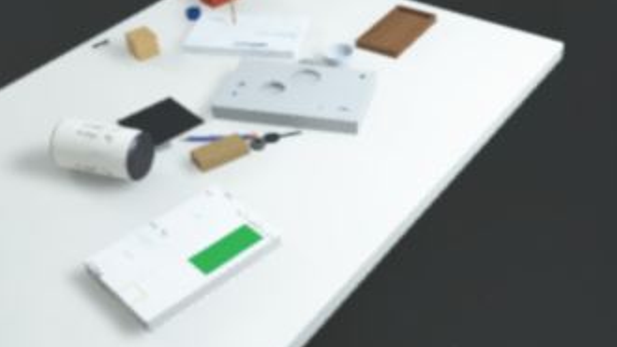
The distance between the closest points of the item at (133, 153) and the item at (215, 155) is 0.046 m.
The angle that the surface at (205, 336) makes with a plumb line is 90 degrees.
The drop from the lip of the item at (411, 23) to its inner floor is 0.010 m.
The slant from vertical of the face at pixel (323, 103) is 90 degrees.
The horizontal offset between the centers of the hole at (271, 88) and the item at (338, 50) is 0.145 m.
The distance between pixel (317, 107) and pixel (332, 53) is 0.179 m.
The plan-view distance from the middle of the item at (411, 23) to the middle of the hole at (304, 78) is 0.225 m.
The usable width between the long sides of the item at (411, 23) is 0.069 m.
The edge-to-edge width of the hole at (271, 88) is 0.040 m.
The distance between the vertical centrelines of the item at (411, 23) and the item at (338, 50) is 0.133 m.
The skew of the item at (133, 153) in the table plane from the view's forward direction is 66 degrees.
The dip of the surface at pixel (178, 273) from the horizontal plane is 0 degrees.
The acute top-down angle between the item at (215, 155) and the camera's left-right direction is 32 degrees.
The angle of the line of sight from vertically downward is 51 degrees.
